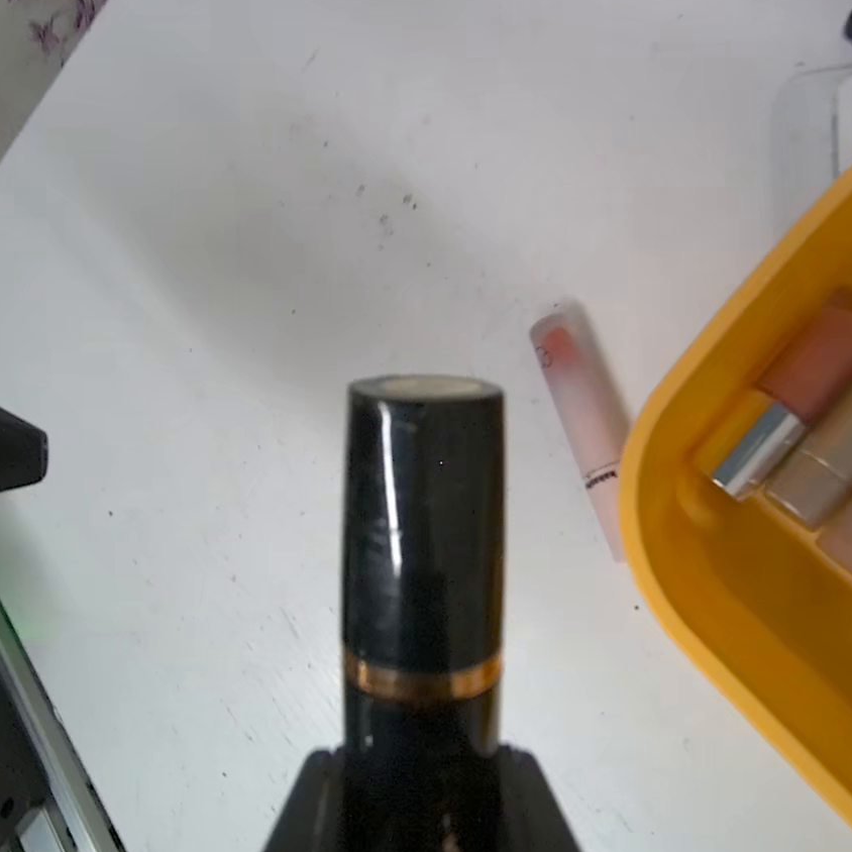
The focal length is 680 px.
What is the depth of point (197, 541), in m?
0.335
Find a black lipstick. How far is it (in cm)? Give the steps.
Pixel: (422, 555)
Endpoints: (344, 692), (499, 693)
Apparent span = √((499 − 344)² + (693 − 692)²) = 155 px
Real span ≈ 1.8 cm
Depth = focal length × real span / apparent span = 680 × 1.8 / 155 = 7.9 cm
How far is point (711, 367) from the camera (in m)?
0.203
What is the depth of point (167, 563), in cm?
34.0
